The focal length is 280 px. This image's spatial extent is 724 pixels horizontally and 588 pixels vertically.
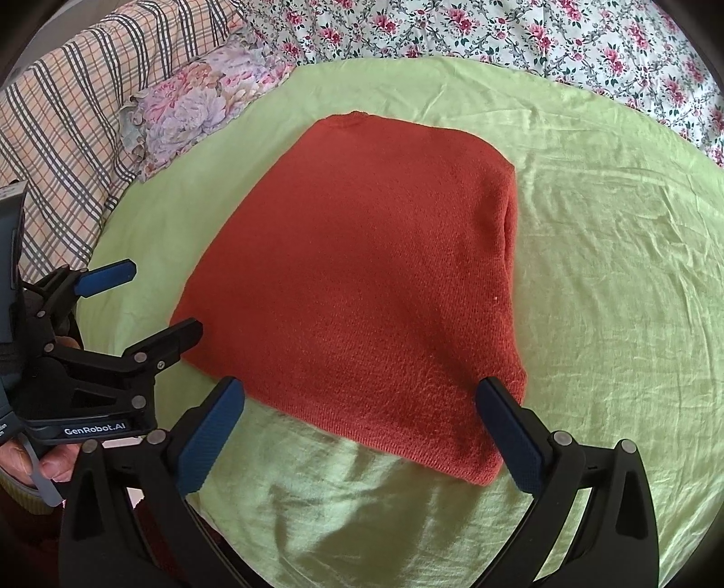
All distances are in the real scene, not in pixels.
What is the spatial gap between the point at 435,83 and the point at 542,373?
16.54 inches

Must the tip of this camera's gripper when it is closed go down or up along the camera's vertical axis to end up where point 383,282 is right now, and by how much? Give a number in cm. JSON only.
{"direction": "up", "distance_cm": 4.6}

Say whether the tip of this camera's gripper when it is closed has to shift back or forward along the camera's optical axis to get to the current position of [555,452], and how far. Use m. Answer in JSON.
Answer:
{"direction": "back", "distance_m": 0.072}

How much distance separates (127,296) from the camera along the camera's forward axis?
0.808 ft

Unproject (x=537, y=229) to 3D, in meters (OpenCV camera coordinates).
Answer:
(0.148, -0.058, 0.191)

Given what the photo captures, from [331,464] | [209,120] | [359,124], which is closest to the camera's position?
[331,464]

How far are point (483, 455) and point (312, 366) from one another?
93mm

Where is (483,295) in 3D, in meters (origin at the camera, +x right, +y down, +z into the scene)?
(0.066, -0.002, 0.137)

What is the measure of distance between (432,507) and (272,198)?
24.0 cm

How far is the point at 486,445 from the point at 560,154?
32.4 centimetres

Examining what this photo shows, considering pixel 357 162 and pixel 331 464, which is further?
pixel 357 162

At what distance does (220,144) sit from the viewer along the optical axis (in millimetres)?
406

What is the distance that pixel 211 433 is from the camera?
7.6 cm

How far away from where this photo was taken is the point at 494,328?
4.81 inches

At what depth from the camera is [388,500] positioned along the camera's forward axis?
118 millimetres

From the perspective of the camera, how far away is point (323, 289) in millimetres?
159

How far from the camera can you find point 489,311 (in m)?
0.13

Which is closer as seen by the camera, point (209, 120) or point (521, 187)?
point (521, 187)

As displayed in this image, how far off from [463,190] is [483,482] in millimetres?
188

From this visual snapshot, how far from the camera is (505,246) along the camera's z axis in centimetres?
15.6

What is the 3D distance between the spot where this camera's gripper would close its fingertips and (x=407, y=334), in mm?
31

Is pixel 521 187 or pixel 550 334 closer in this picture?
pixel 550 334

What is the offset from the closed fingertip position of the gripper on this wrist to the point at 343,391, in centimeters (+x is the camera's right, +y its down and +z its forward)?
(-0.9, 0.7, -0.2)

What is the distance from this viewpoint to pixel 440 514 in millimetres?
103

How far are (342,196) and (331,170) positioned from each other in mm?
39

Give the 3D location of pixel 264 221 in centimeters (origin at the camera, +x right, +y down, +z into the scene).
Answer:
(-7.2, -5.9, 19.8)

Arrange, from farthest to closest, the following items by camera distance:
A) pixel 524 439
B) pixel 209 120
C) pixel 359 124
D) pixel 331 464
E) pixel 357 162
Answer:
pixel 209 120 → pixel 359 124 → pixel 357 162 → pixel 331 464 → pixel 524 439
